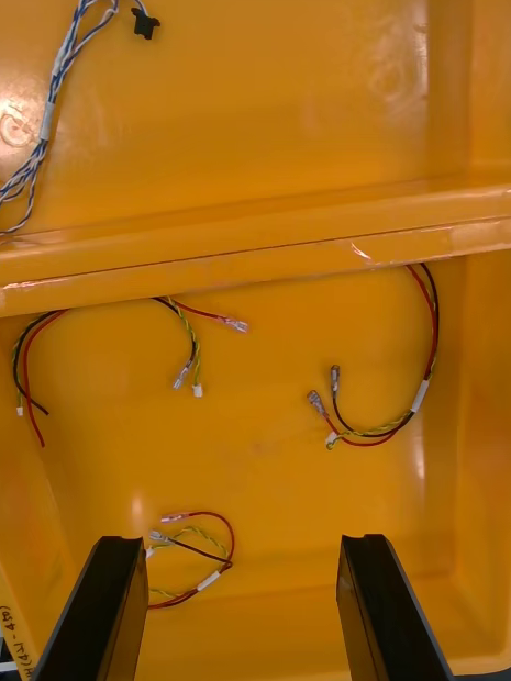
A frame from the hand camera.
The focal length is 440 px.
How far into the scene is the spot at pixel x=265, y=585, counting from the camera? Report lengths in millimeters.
353
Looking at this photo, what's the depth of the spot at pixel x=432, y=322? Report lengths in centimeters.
28.6
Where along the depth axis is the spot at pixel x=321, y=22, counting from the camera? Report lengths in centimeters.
22.7
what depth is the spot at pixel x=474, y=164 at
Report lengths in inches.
9.9
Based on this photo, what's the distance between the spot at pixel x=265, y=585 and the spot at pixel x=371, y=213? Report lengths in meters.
0.304
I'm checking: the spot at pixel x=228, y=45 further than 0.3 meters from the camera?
No
